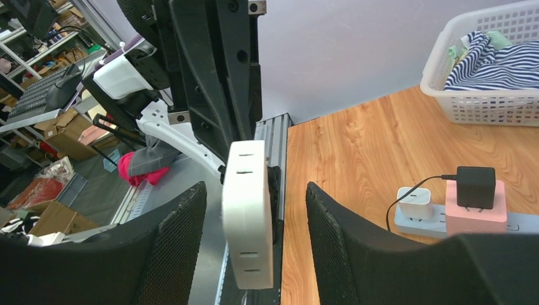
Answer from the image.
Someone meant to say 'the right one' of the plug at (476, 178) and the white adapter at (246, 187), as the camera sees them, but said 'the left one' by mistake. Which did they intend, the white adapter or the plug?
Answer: the plug
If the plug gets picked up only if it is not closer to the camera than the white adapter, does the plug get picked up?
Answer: yes
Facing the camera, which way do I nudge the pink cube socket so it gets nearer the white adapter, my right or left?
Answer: right
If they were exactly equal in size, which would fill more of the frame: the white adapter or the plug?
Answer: the white adapter
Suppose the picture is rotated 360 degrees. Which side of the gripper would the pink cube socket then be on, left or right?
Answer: right
